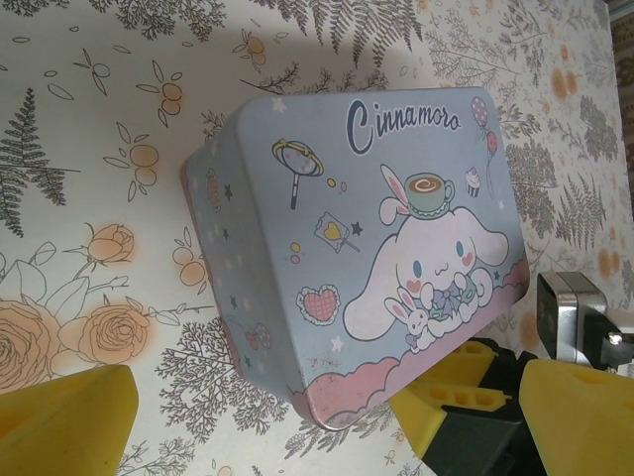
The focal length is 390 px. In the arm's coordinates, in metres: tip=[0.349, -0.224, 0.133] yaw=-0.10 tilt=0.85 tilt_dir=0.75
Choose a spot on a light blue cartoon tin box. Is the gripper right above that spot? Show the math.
Light blue cartoon tin box: pixel (355, 213)
Where the gripper would land: (182, 338)
Error right in the picture ≈ 0.044 m
Error up in the picture ≈ 0.053 m
Picture right, in the arm's axes = (cos(yaw), sin(yaw)) = (cos(-0.10), sin(-0.10)) = (0.995, -0.100)
Picture up, in the arm's axes = (-sin(yaw), cos(yaw)) = (0.100, 0.995)
Move = error right × picture right + error up × picture up = 0.044 × (0.995, -0.100) + 0.053 × (0.100, 0.995) = (0.049, 0.048) m
New position = tip + move = (0.349, -0.224) + (0.049, 0.048) = (0.398, -0.176) m
Distance to move = √(0.049² + 0.048²) = 0.069 m
Lined up (within 0.02 m)? 0.069 ≥ 0.02, so no
